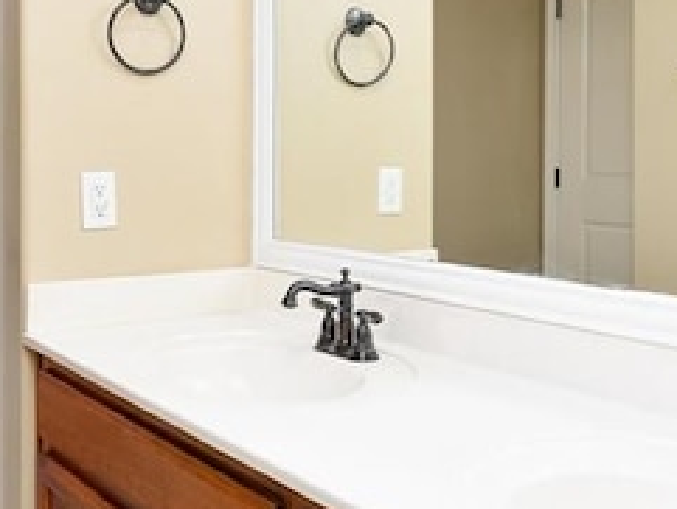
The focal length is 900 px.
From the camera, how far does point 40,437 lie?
1.84m

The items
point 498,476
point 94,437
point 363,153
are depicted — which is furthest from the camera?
point 363,153

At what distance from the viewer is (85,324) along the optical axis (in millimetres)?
1879

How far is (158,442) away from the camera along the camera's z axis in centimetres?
137

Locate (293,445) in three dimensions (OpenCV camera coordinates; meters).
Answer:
(-0.05, 0.23, 1.13)

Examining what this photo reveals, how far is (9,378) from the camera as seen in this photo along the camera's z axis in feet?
6.35

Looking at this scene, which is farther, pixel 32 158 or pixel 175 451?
pixel 32 158

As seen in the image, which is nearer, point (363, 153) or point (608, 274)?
point (608, 274)

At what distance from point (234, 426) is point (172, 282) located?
2.72 feet

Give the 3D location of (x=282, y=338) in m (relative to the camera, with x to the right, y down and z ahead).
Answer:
(-0.11, 0.16, 1.82)

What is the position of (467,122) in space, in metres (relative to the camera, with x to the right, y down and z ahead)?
(0.25, -0.25, 1.70)

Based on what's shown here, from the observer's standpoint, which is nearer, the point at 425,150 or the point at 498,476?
the point at 498,476

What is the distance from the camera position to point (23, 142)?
180cm

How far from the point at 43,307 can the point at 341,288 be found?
2.05 feet

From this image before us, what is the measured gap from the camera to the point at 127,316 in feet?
6.35

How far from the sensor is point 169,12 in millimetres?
1953

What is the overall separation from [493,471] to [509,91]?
2.54ft

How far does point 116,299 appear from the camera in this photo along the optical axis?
1926mm

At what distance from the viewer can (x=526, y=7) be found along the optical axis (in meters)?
1.54

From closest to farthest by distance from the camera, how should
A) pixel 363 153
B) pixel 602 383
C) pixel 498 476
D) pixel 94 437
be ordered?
pixel 498 476, pixel 602 383, pixel 94 437, pixel 363 153

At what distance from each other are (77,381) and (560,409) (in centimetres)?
88

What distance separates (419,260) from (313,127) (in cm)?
47

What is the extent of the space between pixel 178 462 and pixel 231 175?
900mm
